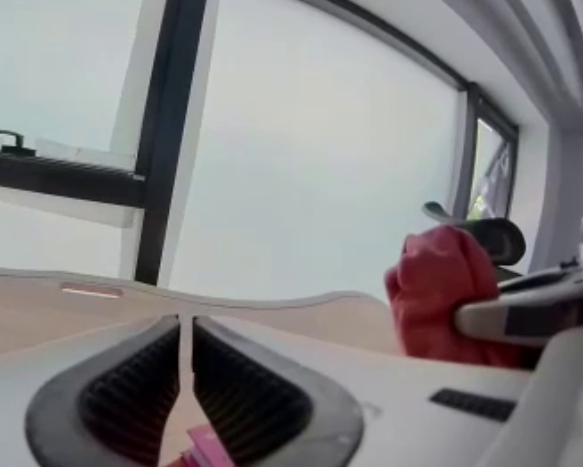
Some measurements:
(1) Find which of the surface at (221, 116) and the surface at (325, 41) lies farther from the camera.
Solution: The surface at (325, 41)
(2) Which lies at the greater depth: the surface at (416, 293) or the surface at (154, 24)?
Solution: The surface at (154, 24)
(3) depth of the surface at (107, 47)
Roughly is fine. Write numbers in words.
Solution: Fifty-seven centimetres
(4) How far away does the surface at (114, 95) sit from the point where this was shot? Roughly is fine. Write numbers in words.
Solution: Sixty-three centimetres
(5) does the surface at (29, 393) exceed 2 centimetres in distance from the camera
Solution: Yes
